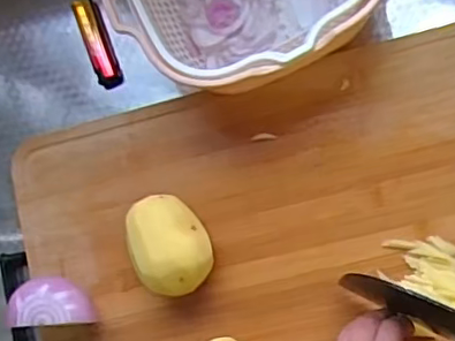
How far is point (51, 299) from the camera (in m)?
0.53
